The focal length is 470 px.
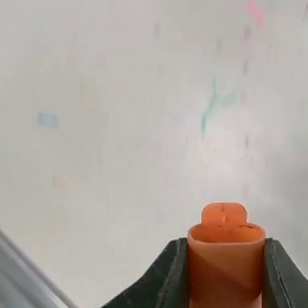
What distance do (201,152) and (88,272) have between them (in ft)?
0.34

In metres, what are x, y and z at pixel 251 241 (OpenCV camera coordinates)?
(0.028, 0.025, 0.133)

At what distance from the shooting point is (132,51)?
258 millimetres

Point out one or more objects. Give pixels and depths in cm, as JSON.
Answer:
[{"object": "loose orange pen cap", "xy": [225, 294], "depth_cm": 13.2}]

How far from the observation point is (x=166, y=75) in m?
0.25

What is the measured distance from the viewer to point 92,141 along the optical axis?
0.28m

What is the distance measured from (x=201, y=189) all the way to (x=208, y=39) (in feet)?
0.25

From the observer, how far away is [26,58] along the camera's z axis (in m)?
0.30

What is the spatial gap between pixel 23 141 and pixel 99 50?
3.06 inches

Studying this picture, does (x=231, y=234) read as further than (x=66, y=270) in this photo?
No

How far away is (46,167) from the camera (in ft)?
0.96

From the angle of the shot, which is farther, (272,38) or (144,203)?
(144,203)

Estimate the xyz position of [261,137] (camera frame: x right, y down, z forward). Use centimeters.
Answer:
(5.2, -0.8, 22.0)

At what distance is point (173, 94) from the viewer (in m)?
0.25

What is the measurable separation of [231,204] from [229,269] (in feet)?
0.07

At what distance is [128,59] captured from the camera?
260mm

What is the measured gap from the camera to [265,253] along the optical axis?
12.5cm
